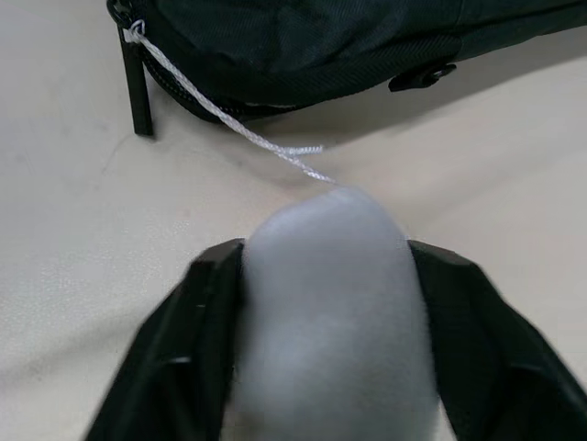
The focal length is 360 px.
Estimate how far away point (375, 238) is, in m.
0.093
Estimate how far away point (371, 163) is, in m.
0.120
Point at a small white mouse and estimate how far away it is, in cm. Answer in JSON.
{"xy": [335, 365], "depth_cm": 7.3}
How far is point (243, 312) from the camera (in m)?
0.084
